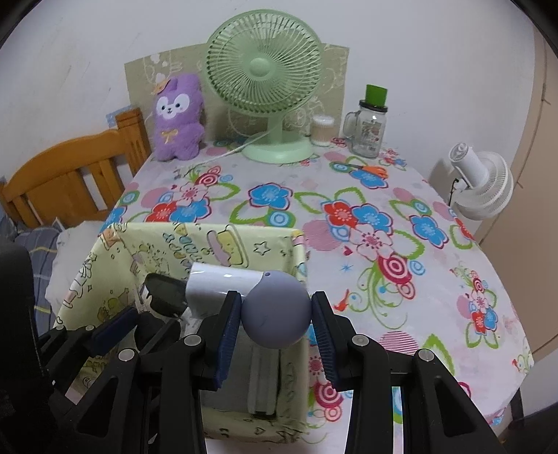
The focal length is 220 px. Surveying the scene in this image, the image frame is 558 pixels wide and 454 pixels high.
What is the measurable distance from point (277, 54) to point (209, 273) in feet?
1.142

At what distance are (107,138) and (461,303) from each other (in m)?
0.861

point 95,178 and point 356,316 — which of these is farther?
point 95,178

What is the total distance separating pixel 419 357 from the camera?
0.197ft

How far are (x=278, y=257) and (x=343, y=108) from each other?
551 mm

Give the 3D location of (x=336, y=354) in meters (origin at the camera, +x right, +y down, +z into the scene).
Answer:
(0.021, 0.045, 0.069)

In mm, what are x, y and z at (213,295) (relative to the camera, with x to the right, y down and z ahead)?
(-41, 42, 132)

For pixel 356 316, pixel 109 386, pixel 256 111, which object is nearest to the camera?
pixel 109 386

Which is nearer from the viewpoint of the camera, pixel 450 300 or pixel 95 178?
pixel 450 300

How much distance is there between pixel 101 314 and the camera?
151mm

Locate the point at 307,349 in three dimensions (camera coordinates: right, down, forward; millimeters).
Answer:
(17, 69, 113)

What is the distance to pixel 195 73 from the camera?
44.4 cm

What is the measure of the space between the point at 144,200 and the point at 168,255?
0.248 m

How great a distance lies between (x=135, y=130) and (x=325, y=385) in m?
0.666

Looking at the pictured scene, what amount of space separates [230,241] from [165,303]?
0.271 ft

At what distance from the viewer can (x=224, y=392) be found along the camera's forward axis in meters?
0.155

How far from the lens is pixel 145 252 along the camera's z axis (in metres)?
0.199

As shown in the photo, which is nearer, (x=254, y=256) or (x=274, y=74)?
(x=254, y=256)

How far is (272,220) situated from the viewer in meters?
0.334

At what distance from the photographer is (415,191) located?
423 mm

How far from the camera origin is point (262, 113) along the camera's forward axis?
38.9 centimetres

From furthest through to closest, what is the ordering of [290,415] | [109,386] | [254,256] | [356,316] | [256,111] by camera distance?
[256,111] > [356,316] > [254,256] > [290,415] > [109,386]

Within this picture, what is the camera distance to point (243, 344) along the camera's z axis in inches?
7.46
